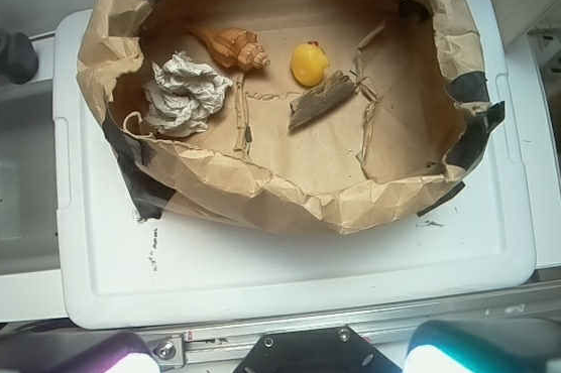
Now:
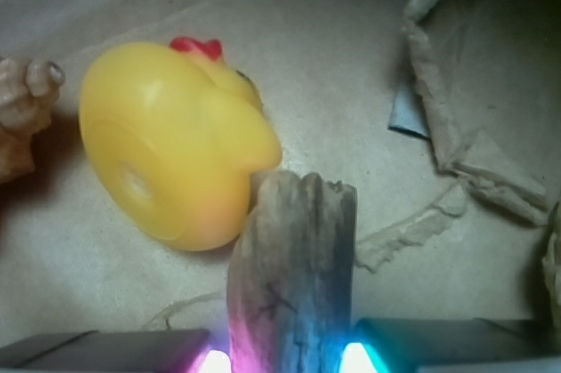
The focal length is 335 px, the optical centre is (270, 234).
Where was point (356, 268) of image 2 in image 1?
[328, 116]
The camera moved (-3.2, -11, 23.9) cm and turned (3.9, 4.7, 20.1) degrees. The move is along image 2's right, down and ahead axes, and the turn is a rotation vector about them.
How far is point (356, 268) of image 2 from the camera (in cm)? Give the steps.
Match in image 1: (328, 116)
Lens distortion: small
With the camera's turn undone = (328, 116) rotated by (-3.9, -4.7, -20.1) degrees = (261, 134)
Disparity in y = 134 - 268 = -134 px
Pixels from centre = 134 - 234 = -100 px
Depth = (focal length · move down - pixels from centre · move ahead) / disparity = (335 · (-11) - (-100) · 23.9) / (-134) = (-3685 - (-2390)) / (-134) = -1295 / (-134) = 9.7 cm
